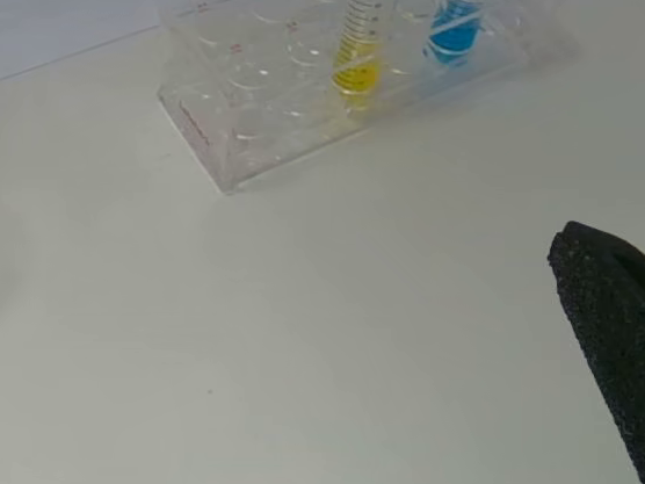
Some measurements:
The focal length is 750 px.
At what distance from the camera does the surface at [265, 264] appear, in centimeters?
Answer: 42.5 cm
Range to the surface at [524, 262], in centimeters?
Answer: 45.3 cm
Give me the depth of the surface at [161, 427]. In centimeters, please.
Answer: 36.6 cm
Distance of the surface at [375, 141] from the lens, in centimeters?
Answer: 48.4 cm
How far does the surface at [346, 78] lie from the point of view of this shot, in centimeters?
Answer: 45.1 cm
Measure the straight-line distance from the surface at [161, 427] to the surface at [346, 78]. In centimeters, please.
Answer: 22.7 cm
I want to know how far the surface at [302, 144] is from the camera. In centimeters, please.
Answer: 47.1 cm
